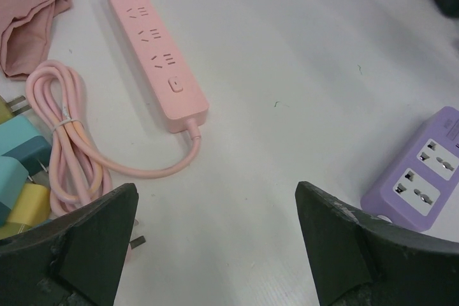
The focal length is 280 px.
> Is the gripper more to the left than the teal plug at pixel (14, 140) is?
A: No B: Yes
A: No
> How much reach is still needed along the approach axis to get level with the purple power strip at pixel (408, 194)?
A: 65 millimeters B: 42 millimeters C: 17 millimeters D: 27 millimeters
B: 42 millimeters
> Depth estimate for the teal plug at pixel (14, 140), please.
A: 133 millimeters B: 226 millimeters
B: 226 millimeters
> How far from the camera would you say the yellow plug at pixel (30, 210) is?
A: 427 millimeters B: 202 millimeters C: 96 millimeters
B: 202 millimeters
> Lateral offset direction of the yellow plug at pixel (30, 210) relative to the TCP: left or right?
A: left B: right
A: left
